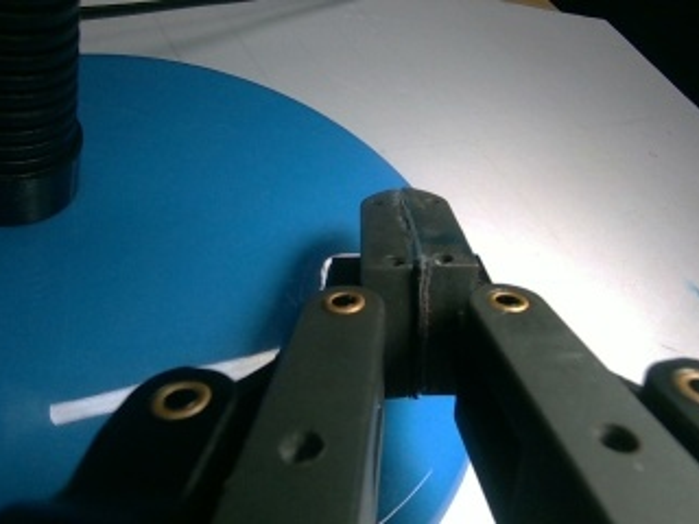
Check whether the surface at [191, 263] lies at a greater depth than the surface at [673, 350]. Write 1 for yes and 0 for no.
0

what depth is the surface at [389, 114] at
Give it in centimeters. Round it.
21

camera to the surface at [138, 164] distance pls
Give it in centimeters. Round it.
11

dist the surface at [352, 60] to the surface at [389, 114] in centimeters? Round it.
4

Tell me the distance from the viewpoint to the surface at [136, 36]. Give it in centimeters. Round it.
17

